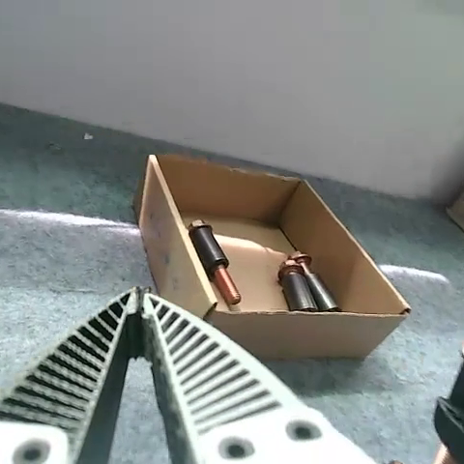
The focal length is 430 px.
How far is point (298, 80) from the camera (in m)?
0.463
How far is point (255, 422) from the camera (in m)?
0.077
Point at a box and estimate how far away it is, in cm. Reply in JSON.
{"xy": [294, 333], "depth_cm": 26.5}
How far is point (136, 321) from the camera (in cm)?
12.3
